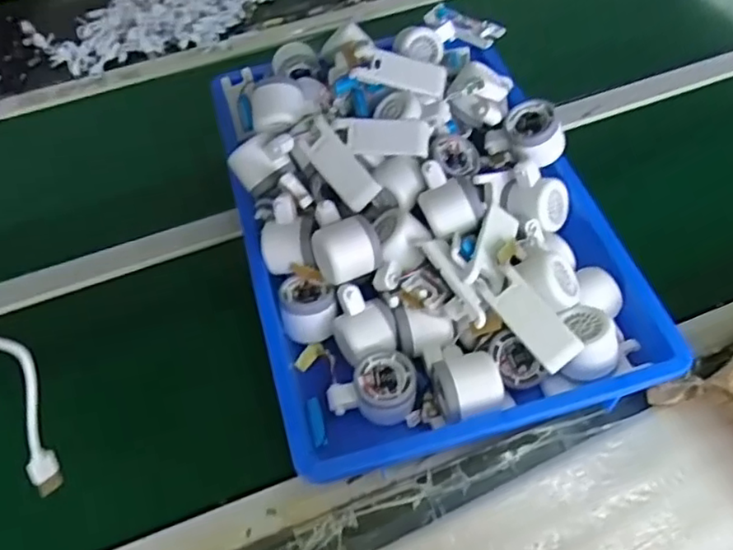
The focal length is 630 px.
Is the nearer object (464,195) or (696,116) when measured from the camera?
(464,195)

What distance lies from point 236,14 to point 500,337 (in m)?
0.703

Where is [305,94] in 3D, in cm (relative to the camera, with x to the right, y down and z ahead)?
(-6.9, -20.7, 71.7)

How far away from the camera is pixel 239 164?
26.77 inches

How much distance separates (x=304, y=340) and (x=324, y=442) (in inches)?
4.26

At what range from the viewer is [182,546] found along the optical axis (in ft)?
1.824

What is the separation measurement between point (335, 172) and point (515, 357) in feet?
0.859

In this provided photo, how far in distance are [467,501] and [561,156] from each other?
380 millimetres

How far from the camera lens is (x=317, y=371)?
639mm

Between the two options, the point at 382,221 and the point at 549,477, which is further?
the point at 382,221

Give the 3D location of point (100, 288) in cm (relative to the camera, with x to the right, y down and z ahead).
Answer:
(-27.3, 1.4, 64.0)

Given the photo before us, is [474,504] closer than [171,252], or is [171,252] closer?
[474,504]

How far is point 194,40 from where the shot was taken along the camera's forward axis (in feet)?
3.130

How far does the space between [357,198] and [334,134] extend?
2.83 inches

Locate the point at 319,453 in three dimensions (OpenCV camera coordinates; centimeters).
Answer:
(-4.4, 16.8, 58.8)

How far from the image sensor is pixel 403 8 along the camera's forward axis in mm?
990

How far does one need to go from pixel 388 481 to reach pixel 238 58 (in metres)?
0.664

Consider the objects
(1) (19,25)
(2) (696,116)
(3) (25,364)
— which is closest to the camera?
(3) (25,364)

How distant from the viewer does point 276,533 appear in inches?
22.00

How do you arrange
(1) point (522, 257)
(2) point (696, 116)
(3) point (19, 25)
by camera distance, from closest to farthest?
1. (1) point (522, 257)
2. (3) point (19, 25)
3. (2) point (696, 116)

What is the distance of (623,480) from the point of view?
0.559m

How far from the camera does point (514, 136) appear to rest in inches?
26.50

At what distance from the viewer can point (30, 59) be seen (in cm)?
95.9
